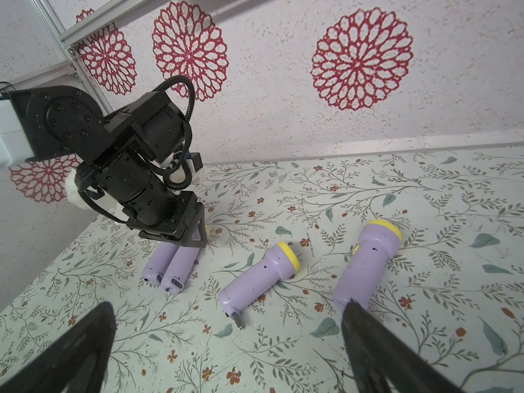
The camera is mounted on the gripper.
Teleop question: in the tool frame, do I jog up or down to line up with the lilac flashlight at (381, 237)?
down
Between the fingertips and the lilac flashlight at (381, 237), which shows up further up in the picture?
the lilac flashlight at (381, 237)
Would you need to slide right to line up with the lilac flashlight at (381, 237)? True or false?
true
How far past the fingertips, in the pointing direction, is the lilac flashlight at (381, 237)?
approx. 0.179 m
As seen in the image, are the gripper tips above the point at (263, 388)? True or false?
true
